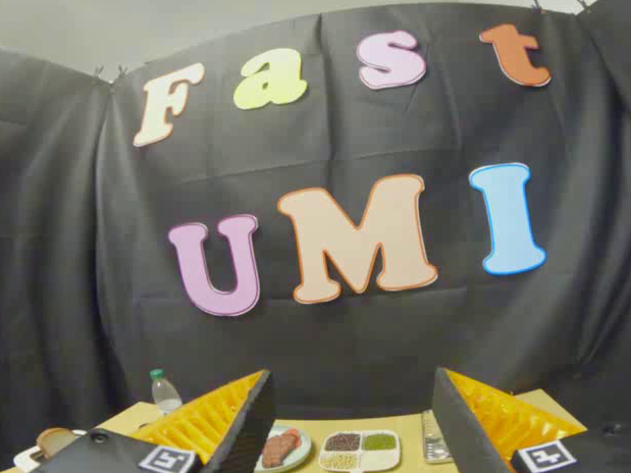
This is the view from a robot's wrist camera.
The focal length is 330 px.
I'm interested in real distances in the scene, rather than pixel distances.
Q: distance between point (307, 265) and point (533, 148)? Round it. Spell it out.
Seventy centimetres.
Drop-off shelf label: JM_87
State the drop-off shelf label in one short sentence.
The drop-off shelf label is JM_87.
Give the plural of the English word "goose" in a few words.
The plural is "geese".
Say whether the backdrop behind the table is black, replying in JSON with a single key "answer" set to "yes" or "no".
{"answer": "yes"}
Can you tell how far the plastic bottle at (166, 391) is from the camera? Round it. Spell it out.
Sixty-three centimetres.
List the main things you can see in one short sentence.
I can see large colourful letters on a black curtain, a bottle, a plate of food, a divided tray and two yellow gripper fingers.
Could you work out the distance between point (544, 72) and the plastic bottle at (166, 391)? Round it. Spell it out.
One hundred thirty-eight centimetres.
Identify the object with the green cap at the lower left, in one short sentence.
It is a clear plastic bottle.
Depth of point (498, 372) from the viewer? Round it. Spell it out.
Seventy centimetres.
